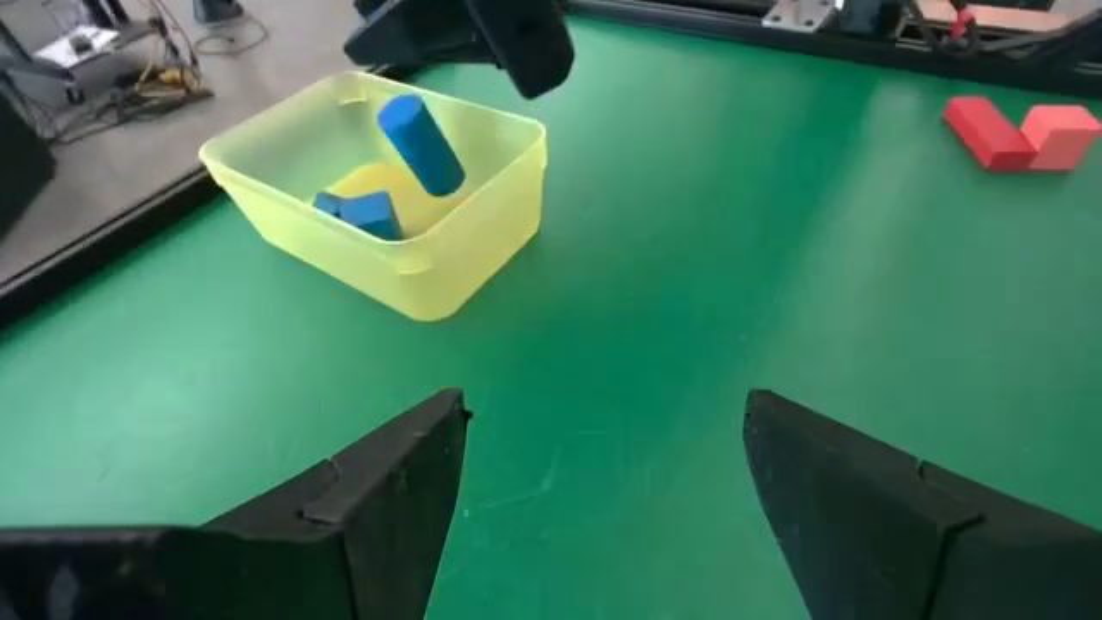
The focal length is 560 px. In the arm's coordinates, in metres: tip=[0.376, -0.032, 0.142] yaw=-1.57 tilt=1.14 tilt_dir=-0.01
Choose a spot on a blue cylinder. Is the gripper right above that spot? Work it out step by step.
Blue cylinder: pixel (422, 142)
Going straight down, the gripper lands: below the image
Error right in the image ~ -0.090 m
Error up in the image ~ 0.245 m
Image right, in the arm's axes = (cos(yaw), sin(yaw)) = (cos(-1.57), sin(-1.57)) = (0.001, -1.000)
Image up, in the arm's axes = (-sin(yaw), cos(yaw)) = (1.000, 0.001)
Move = error right * image right + error up * image up = -0.090 * (0.001, -1.000) + 0.245 * (1.000, 0.001) = (0.245, 0.090) m
New position = tip + move = (0.376, -0.032) + (0.245, 0.090) = (0.621, 0.058) m
Length of the move = sqrt(0.245**2 + 0.090**2) = 0.261 m
Lined up (within 0.02 m)? 0.261 >= 0.02, so no
